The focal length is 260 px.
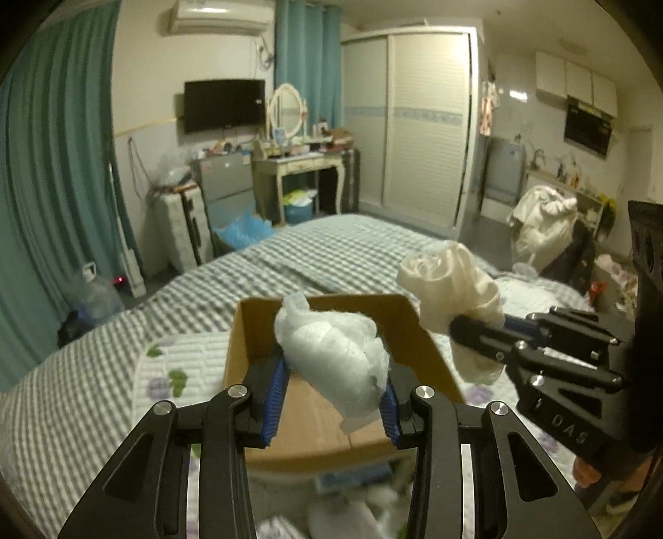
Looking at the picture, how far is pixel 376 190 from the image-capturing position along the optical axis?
8.556 feet

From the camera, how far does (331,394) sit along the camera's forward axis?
0.09 metres

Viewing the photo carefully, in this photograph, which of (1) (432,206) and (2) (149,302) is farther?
(1) (432,206)

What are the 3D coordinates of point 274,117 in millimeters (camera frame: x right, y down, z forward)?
(-474, -1439, 1916)

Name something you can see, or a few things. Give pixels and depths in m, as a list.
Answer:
- cream cloth (452, 286): 0.129 m
- wardrobe (419, 125): 1.931 m
- open cardboard box (265, 328): 0.310 m
- grey checked bedspread (332, 253): 0.591 m

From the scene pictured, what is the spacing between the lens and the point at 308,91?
6.639ft

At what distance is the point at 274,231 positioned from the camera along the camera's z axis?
1.60 m

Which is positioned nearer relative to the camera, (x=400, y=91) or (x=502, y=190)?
(x=400, y=91)

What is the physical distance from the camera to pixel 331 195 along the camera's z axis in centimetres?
247.7

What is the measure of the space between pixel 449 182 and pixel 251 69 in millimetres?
2026

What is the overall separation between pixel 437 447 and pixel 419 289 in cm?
9.3

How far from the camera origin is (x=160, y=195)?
1354 millimetres

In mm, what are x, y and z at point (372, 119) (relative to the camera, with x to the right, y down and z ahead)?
(453, -1642, 2247)

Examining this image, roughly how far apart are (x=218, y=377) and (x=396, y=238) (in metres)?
0.53

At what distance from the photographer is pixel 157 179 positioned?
4.742ft

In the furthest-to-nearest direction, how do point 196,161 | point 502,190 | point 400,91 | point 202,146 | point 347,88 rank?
point 502,190
point 347,88
point 400,91
point 202,146
point 196,161

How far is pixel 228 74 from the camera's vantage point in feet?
4.82

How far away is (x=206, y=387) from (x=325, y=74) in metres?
2.88
